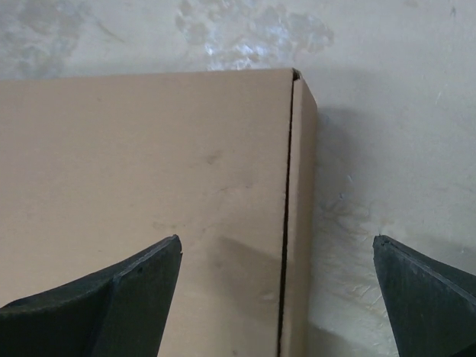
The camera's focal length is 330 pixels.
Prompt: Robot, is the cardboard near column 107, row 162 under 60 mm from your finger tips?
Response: no

